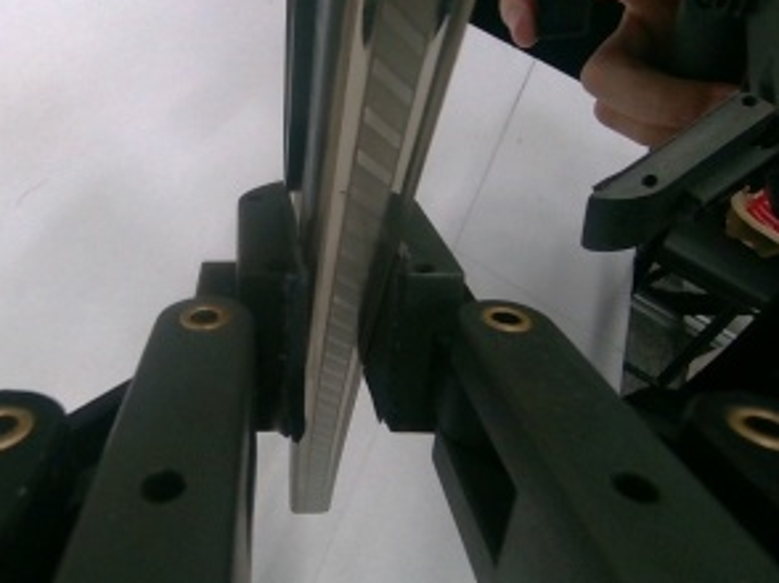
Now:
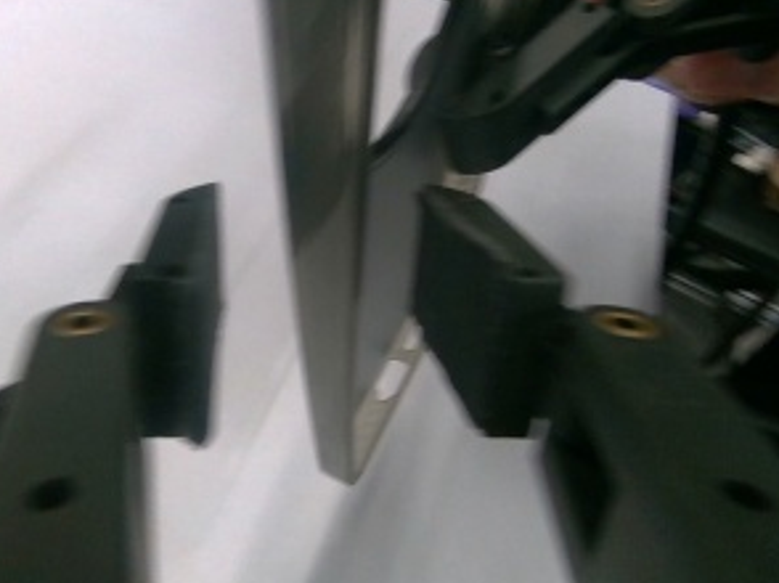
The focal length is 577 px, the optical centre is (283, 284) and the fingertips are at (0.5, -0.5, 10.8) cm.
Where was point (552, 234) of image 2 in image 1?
[537, 248]
